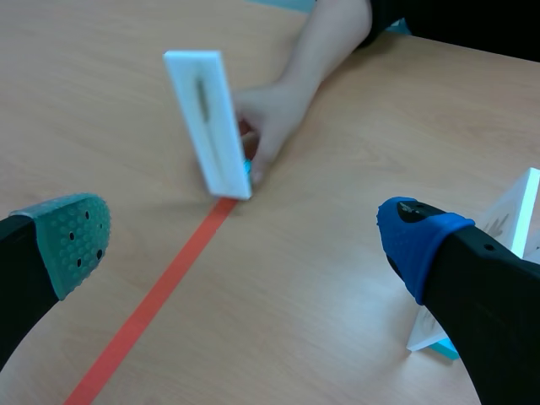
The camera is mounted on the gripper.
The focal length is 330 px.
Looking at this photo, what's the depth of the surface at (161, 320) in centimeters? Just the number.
30.6

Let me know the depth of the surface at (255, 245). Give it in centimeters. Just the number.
34.6

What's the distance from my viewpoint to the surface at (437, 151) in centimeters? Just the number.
40.7

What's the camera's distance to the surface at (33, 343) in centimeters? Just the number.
29.9

